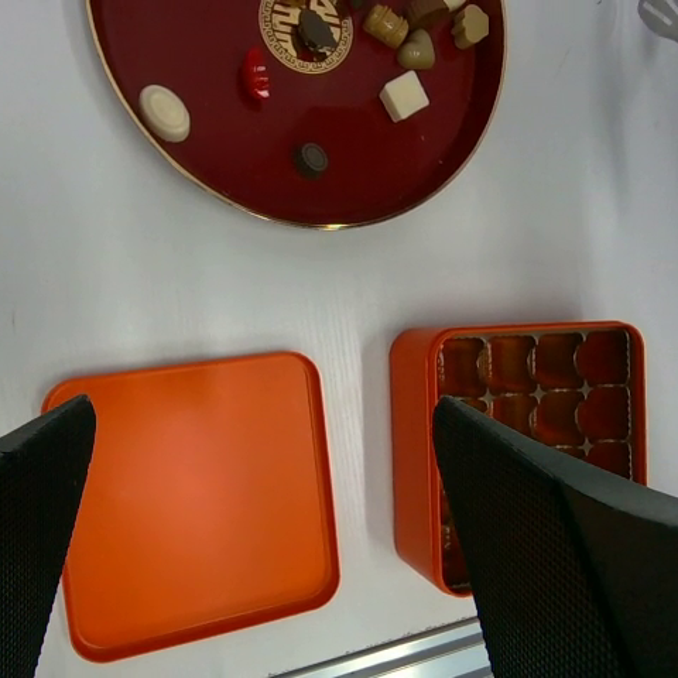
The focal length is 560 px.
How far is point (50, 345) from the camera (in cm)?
35.0
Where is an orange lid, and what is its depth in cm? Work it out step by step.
Location: (206, 536)
Opposite edges: (177, 366), (209, 634)
Apparent span = √((209 − 177)² + (634 − 366)²) = 270 px
Physical span ≈ 18.6 cm
Depth = focal length × physical span / apparent span = 560 × 18.6 / 270 = 38.6 cm
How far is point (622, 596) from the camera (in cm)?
7.1
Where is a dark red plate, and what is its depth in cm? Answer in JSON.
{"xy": [184, 45], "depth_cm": 36.7}
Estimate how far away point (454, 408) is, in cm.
13.6
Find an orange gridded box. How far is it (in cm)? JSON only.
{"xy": [564, 384], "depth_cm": 40.8}
